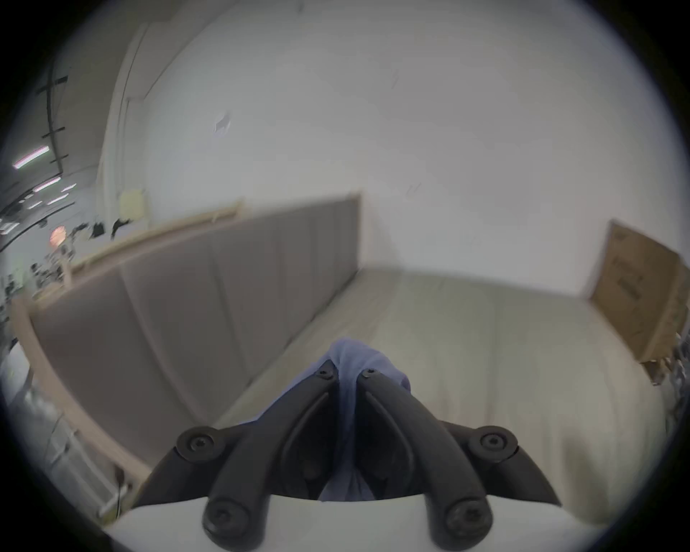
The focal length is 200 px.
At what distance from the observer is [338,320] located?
0.671m

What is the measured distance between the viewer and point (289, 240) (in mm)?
485

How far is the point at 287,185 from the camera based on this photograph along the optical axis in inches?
44.12

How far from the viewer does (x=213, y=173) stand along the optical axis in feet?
4.282

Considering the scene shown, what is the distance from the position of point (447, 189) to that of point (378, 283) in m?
0.558

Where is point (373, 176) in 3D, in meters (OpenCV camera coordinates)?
(0.141, -0.499, 0.936)

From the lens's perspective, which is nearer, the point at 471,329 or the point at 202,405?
the point at 202,405

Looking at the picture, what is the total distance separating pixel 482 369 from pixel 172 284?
0.689 meters

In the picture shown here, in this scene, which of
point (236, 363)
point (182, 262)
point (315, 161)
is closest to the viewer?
point (182, 262)

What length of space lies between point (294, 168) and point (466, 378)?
1256mm

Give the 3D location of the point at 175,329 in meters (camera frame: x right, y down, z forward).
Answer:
(-0.261, 0.081, 0.238)

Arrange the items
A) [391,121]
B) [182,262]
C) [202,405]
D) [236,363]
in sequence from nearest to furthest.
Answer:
[182,262]
[202,405]
[236,363]
[391,121]

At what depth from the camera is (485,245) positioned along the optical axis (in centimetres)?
84.9

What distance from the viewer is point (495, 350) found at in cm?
48.2

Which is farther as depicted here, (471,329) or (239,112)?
(239,112)

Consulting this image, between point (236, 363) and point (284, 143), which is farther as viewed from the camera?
point (284, 143)

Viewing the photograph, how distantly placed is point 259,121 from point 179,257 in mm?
1299

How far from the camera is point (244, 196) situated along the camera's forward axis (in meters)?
1.262

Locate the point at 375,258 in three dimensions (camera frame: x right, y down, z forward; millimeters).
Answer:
(164, -100, 1093)

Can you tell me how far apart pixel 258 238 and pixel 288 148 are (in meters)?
0.945

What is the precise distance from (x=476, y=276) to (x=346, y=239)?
693 mm

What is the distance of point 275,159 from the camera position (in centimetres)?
108.2

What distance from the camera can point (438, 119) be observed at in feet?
2.303
